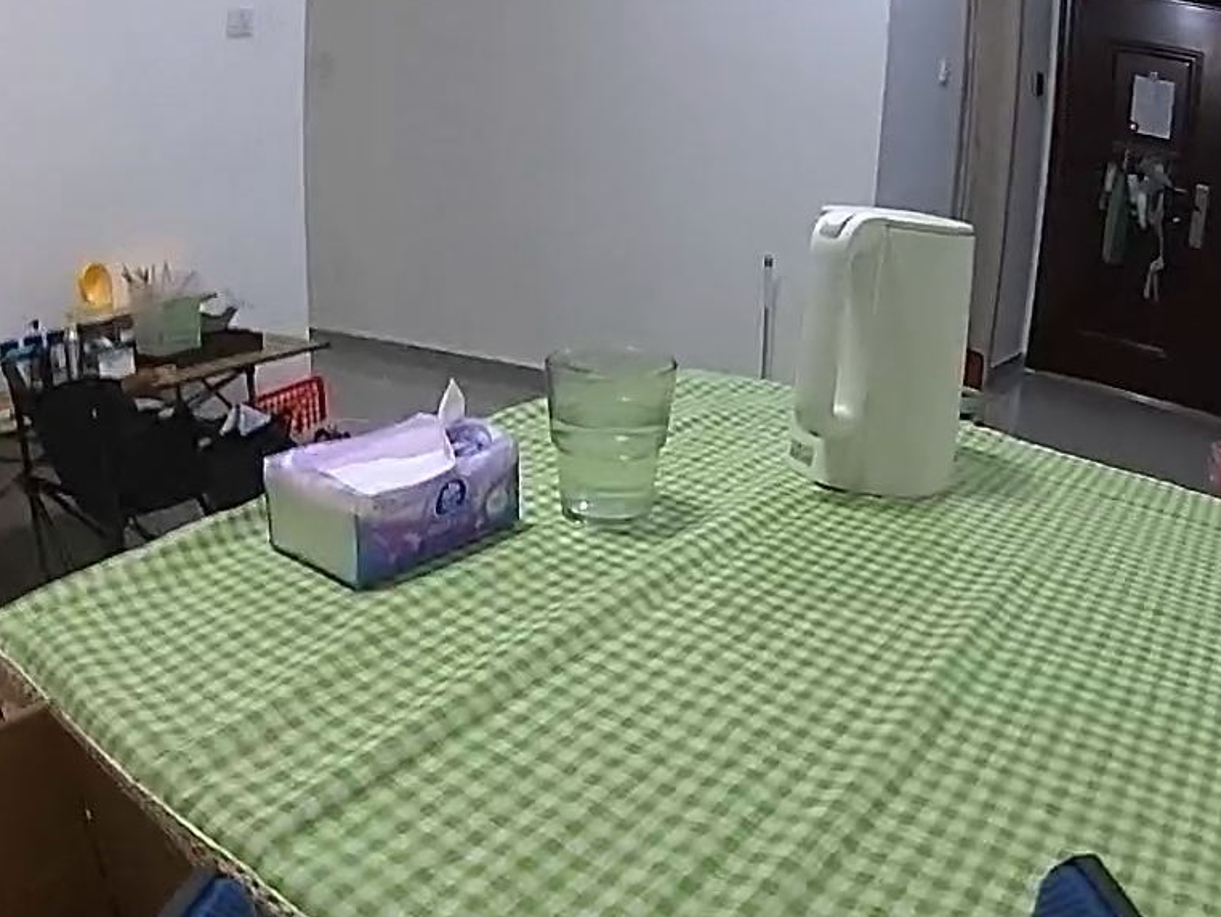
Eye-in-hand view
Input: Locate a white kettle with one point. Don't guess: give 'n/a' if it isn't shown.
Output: column 885, row 371
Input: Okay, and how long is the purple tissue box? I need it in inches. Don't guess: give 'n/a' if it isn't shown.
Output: The longest side of the purple tissue box is approximately 6.6 inches.
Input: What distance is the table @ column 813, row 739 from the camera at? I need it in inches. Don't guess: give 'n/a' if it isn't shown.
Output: The table @ column 813, row 739 has a depth from the camera of 17.5 inches.
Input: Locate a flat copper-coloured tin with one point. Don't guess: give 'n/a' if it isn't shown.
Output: n/a
